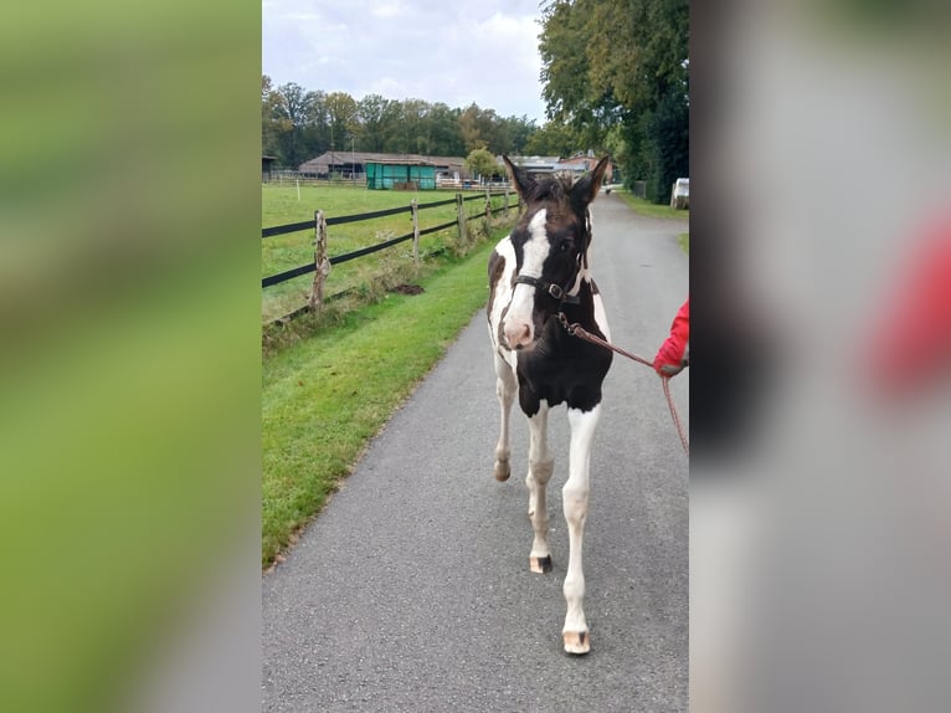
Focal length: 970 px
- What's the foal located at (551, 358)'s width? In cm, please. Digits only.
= 31
